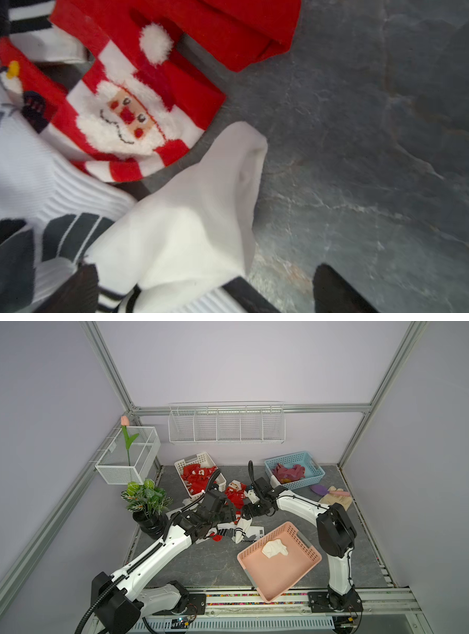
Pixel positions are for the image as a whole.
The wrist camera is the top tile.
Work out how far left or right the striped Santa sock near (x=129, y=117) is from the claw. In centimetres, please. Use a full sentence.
The left/right gap between the gripper fingers and the striped Santa sock near (x=129, y=117) measures 4.5 centimeters to the left.
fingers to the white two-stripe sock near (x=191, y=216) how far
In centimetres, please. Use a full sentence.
The straight-line distance between the gripper tips and the white two-stripe sock near (x=191, y=216) is 3.1 centimeters.
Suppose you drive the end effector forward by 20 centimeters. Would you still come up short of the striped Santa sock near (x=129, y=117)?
No.
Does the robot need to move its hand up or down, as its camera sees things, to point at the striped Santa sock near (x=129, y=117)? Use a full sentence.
In the camera picture, the jaws need to travel toward the striped Santa sock near (x=129, y=117) by going up.
